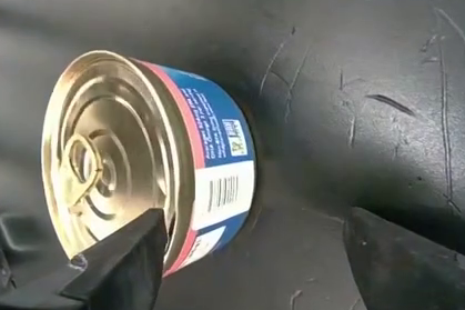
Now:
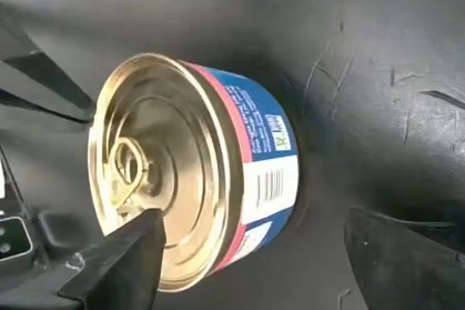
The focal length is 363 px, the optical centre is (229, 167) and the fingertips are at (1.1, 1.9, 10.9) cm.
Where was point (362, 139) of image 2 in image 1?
[313, 141]
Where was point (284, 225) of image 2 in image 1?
[239, 229]
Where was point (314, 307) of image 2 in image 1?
out of view
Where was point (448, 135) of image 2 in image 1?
[392, 137]
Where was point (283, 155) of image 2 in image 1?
[239, 160]
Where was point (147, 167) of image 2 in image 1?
[101, 166]
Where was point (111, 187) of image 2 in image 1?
[65, 185]
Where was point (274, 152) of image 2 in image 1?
[229, 158]
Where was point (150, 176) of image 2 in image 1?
[104, 175]
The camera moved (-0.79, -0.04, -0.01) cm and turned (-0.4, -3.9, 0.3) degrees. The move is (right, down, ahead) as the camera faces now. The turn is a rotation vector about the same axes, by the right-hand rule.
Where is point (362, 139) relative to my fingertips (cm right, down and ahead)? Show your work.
Match in image 1: (313, 141)
Lens distortion: small
Without the rotation = (313, 141) rotated by (0.4, 3.9, -0.3) degrees = (339, 137)
Disparity in x = 339 − 362 = -23 px
Pixels from centre = 339 − 229 = 110 px
Depth = (focal length × move right − pixels from centre × move ahead) ÷ disparity = (363 × (-0.79) − 110 × (-0.01)) ÷ (-23) = (-286.77 − (-1.1)) ÷ (-23) = -285.67 ÷ (-23) = 12.4 cm
Right of the camera = (x − centre x) × depth ÷ focal length = (362 − 229) × 12.4 ÷ 363 = 4.5 cm
Down from the camera = (y − centre y) × depth ÷ focal length = (139 − 167) × 12.4 ÷ 363 = -1.0 cm
From the fingertips = (right, down, depth) − fingertips = (4.5, -1.0, 12.4) − (1.1, 1.9, 10.9) = (3.4, -2.9, 1.5) cm
Between the fingers? no
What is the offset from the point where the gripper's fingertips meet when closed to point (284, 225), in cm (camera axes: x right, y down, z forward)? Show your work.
Match in image 1: (239, 229)
Lens distortion: small
Without the rotation = (239, 229) rotated by (0.4, 3.9, -0.3) degrees = (264, 227)
Disparity in x = 264 − 284 = -20 px
Pixels from centre = 264 − 229 = 35 px
Depth = (focal length × move right − pixels from centre × move ahead) ÷ disparity = (363 × (-0.79) − 35 × (-0.01)) ÷ (-20) = (-286.77 − (-0.35)) ÷ (-20) = -286.42 ÷ (-20) = 14.3 cm
Right of the camera = (x − centre x) × depth ÷ focal length = (284 − 229) × 14.3 ÷ 363 = 2.2 cm
Down from the camera = (y − centre y) × depth ÷ focal length = (225 − 167) × 14.3 ÷ 363 = 2.3 cm
From the fingertips = (right, down, depth) − fingertips = (2.2, 2.3, 14.3) − (1.1, 1.9, 10.9) = (1.1, 0.4, 3.4) cm
Between the fingers? no
